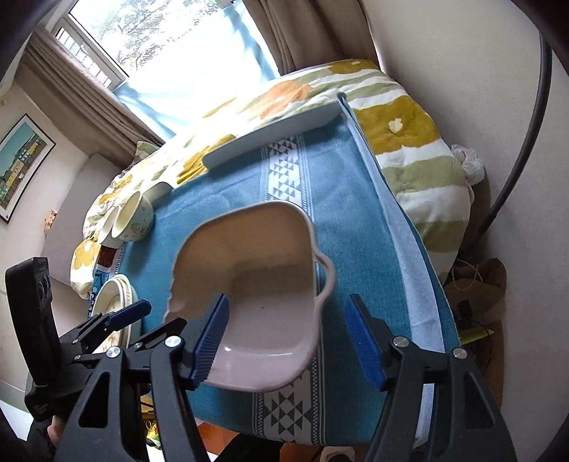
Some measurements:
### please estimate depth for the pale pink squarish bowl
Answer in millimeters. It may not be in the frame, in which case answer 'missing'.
207 mm

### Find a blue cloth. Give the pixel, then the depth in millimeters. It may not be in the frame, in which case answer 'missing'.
(352, 231), 205 mm

